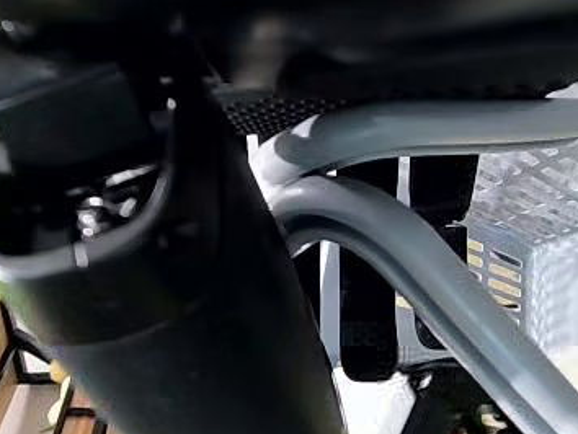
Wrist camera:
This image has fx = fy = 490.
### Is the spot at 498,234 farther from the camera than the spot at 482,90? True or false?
True

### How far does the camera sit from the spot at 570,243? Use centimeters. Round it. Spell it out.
Thirty-six centimetres

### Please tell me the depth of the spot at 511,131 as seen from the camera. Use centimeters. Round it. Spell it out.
Nine centimetres

